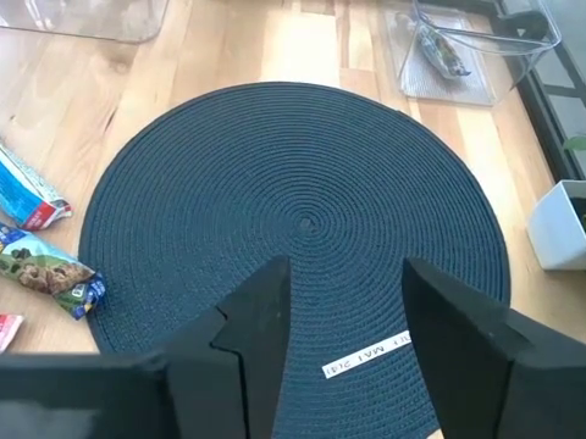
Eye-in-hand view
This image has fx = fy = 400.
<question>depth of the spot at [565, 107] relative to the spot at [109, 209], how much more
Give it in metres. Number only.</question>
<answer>1.411</answer>
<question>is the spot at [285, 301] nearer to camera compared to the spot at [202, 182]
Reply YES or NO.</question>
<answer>YES.</answer>
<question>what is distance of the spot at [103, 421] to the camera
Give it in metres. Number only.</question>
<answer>0.036</answer>
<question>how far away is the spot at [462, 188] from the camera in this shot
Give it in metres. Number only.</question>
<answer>0.405</answer>
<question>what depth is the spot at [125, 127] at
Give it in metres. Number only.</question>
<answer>0.399</answer>
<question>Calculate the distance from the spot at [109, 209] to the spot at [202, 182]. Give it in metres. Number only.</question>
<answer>0.083</answer>
